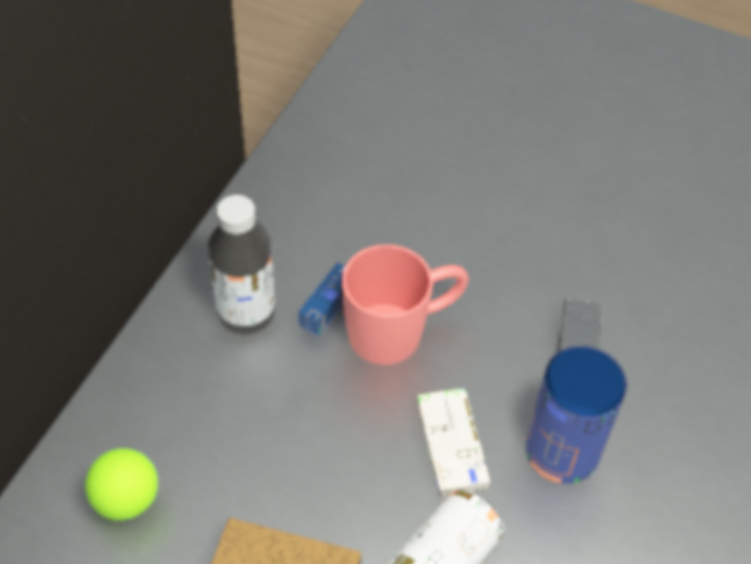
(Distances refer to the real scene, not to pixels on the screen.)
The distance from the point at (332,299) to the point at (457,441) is 18 centimeters.
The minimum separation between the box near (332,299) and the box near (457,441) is 11 centimeters.
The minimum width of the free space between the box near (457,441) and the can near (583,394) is 4 centimeters.
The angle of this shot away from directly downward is 37°.
